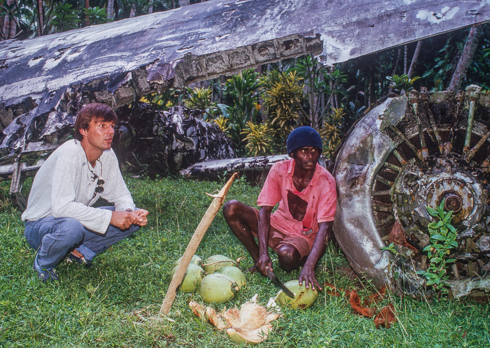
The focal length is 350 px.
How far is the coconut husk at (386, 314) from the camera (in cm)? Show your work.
Edge pixels: (394, 309), (376, 327)
True size ≈ 19.1 cm
Size in pixels = sqrt((394 - 376)^2 + (327 - 309)^2) = 25 px
Depth = focal length * true size / size in pixels = 350 * 19.1 / 25 = 267.4 cm
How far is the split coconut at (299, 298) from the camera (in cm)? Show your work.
Edge pixels: (278, 294), (318, 294)
True size ≈ 30.8 cm
Size in pixels = 318 - 278 = 40 px
Depth = focal length * true size / size in pixels = 350 * 30.8 / 40 = 269.5 cm
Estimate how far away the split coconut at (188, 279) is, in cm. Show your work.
Edge pixels: (170, 275), (205, 275)
True size ≈ 28.9 cm
Size in pixels = 205 - 170 = 35 px
Depth = focal length * true size / size in pixels = 350 * 28.9 / 35 = 289.0 cm
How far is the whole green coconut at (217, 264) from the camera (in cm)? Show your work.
Edge pixels: (204, 271), (235, 261)
True size ≈ 28.7 cm
Size in pixels = sqrt((235 - 204)^2 + (271 - 261)^2) = 33 px
Depth = focal length * true size / size in pixels = 350 * 28.7 / 33 = 304.4 cm
